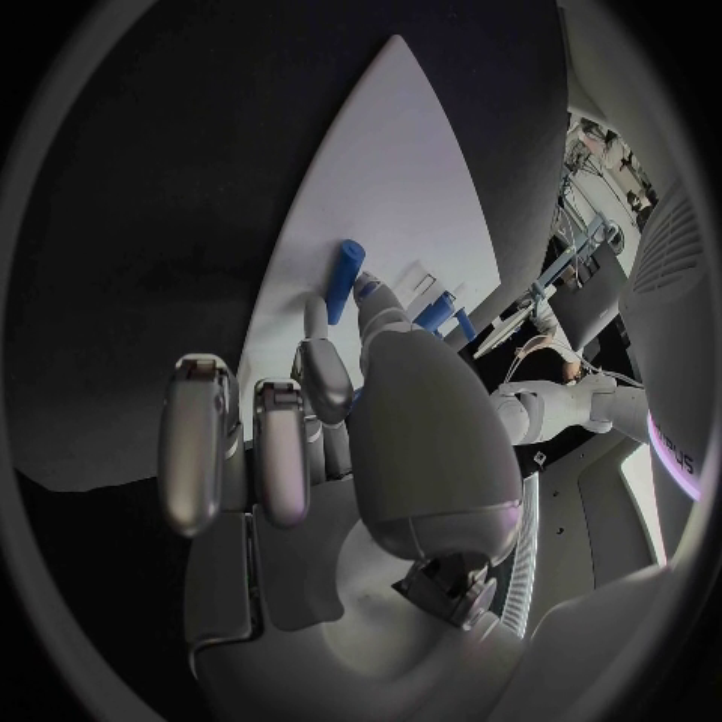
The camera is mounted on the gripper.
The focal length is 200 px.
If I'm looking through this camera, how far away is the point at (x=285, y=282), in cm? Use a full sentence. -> The point at (x=285, y=282) is at a depth of 11.0 centimeters.
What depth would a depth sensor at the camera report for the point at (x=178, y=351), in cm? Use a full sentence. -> In this image, the depth of the point at (x=178, y=351) is roughly 10.4 centimeters.
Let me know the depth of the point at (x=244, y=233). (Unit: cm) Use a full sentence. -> Relative to the camera, the point at (x=244, y=233) sits at a depth of 8.1 centimeters.
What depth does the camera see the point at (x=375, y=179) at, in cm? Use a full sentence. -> In this image, the depth of the point at (x=375, y=179) is roughly 8.7 centimeters.
